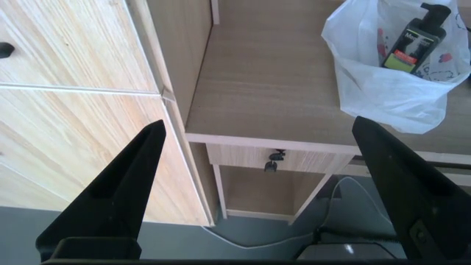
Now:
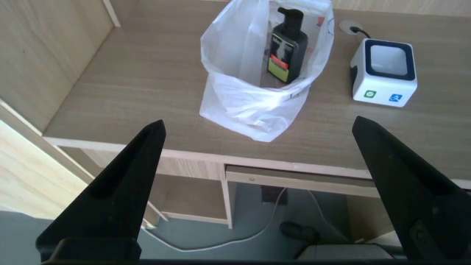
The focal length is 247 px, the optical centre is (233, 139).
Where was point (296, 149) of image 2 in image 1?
[439, 141]
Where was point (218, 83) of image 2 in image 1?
[377, 77]
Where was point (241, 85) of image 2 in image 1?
[409, 78]
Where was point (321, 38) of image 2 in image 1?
[449, 33]
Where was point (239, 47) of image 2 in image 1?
[354, 43]
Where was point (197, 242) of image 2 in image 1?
[259, 239]
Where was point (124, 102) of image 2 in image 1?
[255, 98]
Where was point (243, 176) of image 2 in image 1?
[363, 169]
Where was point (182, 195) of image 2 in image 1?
[243, 193]
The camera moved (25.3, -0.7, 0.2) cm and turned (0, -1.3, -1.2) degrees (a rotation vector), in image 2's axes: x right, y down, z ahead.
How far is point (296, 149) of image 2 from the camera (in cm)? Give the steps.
In image 1: (439, 141)
Lens distortion: small
With the camera's turn undone = (439, 141) rotated by (0, 1.3, 1.2) degrees = (449, 145)
Disparity in x = 449 - 296 = 153 px
Pixels from centre = 449 - 233 = 216 px
Depth = (focal length · move right - pixels from centre · move ahead) / disparity = (247 · 25.3 - 216 · 0.2) / 153 = (6249.1 - 43.2) / 153 = 6205.9 / 153 = 40.6 cm
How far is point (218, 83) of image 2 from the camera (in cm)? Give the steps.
In image 1: (377, 77)
Lens distortion: small
With the camera's turn undone = (377, 77) rotated by (0, 1.3, 1.2) degrees = (386, 79)
Disparity in x = 386 - 218 = 168 px
Pixels from centre = 386 - 233 = 153 px
Depth = (focal length · move right - pixels from centre · move ahead) / disparity = (247 · 25.3 - 153 · 0.2) / 168 = (6249.1 - 30.6) / 168 = 6218.5 / 168 = 37.0 cm
